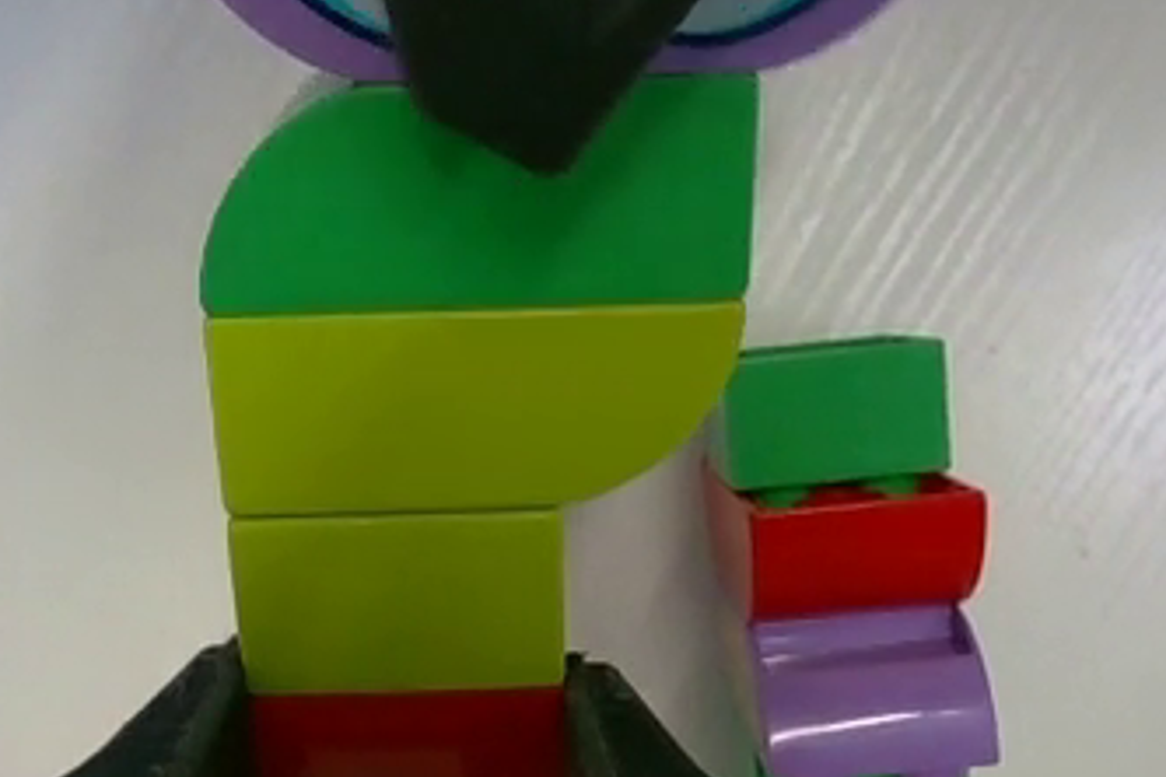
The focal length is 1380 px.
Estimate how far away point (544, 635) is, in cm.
13.2
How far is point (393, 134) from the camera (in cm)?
11.2
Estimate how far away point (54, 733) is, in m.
0.257
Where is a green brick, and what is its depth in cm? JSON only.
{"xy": [835, 411], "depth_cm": 19.4}
